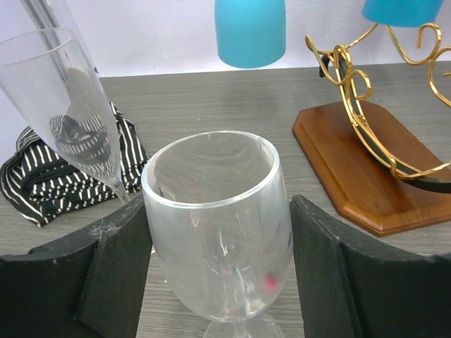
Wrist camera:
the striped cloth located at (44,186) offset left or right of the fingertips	left 21.5 cm
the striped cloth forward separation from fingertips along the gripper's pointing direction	11.0 cm
